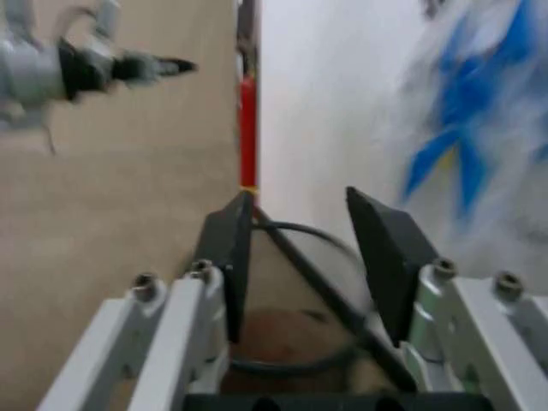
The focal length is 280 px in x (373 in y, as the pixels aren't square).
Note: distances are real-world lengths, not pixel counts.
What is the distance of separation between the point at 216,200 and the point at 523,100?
3.980 ft

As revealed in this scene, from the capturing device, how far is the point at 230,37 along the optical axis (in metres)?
2.189

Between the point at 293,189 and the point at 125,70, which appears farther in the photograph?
the point at 293,189

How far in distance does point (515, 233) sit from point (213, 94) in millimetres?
2216

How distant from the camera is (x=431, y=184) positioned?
44.4 centimetres

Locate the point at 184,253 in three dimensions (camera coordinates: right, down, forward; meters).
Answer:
(-0.309, 0.125, 0.985)

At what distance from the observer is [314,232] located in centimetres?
78.4

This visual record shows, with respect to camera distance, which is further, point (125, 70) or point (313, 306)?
point (313, 306)

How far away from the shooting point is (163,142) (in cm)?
227.4

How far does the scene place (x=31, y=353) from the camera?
0.616 meters

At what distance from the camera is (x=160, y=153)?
2.151 meters

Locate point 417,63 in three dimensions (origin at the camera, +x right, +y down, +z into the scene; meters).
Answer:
(0.239, -0.176, 0.451)

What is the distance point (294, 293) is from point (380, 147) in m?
0.397

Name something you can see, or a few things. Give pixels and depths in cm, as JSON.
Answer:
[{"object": "bag", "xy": [479, 120], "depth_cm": 36.5}]

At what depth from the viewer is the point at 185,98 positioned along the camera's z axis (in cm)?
222.3

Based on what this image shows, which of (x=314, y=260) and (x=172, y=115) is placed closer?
(x=314, y=260)

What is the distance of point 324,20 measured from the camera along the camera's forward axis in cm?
66.5

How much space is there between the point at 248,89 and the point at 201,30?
1.297 m
